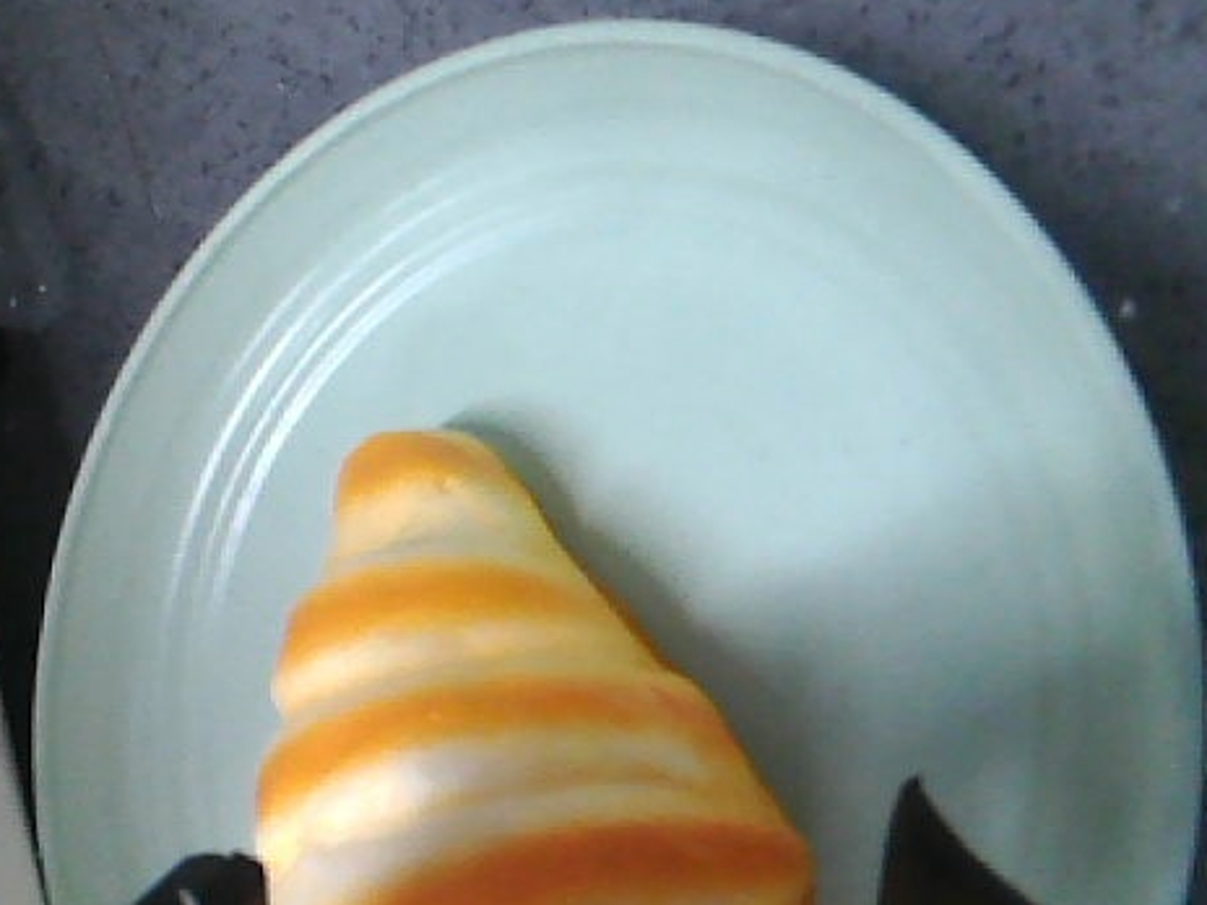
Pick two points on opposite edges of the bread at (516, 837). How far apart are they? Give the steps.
True size ≈ 6.9 cm
Edge pixels: (261, 837), (799, 837)
Apparent size = 799 - 261 = 538 px
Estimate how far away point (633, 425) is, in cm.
20.5
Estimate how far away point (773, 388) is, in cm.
19.0
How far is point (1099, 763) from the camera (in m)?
0.15
